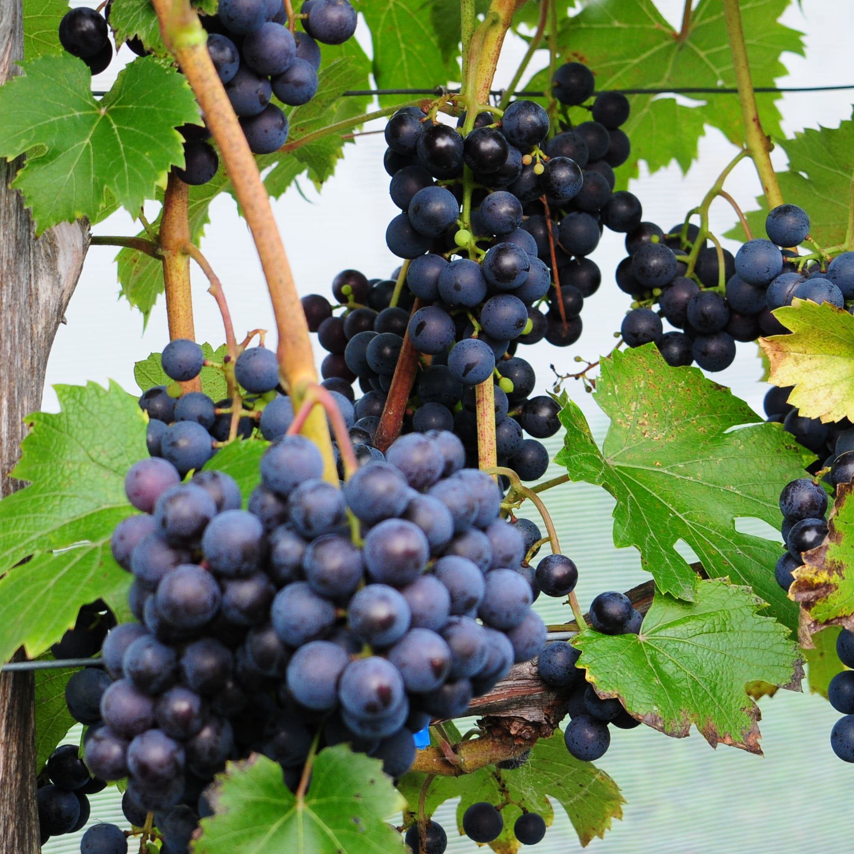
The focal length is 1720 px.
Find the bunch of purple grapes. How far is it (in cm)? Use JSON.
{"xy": [480, 266], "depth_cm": 53.4}
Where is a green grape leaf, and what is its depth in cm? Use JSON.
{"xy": [57, 521], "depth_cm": 45.1}
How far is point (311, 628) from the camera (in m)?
0.38
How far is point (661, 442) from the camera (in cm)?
57.9
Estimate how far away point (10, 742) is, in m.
0.48
